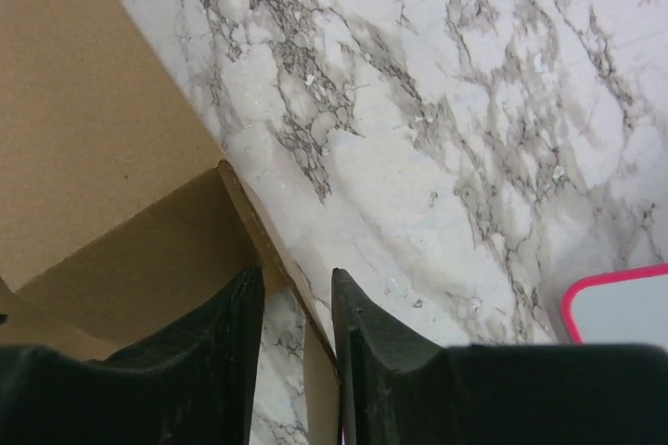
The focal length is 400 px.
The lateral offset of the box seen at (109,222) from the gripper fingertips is 1.7 inches left.
